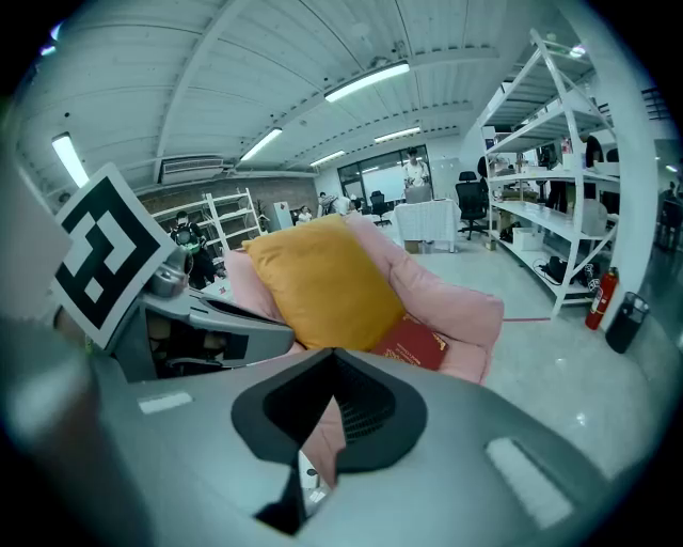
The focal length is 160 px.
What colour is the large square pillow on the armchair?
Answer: The pillow is mustard yellow.
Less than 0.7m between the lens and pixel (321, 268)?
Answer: yes
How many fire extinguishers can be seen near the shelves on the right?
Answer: There is one fire extinguisher.
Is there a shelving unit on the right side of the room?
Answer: Yes, a white shelving unit stands on the right side.
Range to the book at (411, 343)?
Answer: 0.41m
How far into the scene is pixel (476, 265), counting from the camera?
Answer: 1.61m
